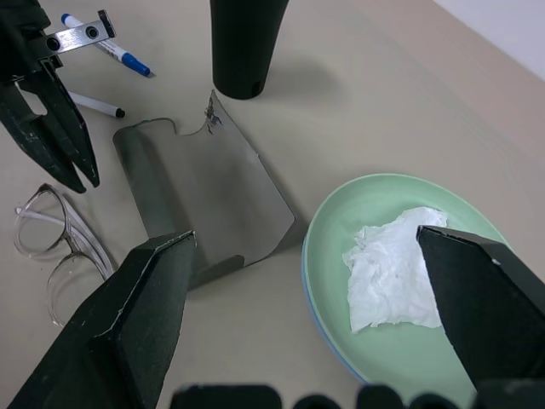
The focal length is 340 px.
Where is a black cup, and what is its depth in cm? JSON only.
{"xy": [244, 25], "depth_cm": 30.2}
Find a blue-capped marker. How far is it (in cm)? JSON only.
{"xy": [120, 54], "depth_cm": 36.9}
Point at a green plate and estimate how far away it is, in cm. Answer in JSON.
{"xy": [411, 358], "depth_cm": 24.6}
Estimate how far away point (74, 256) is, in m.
0.252
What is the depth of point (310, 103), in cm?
39.5
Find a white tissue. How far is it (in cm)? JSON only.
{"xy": [390, 290], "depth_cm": 26.3}
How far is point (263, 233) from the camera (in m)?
0.282
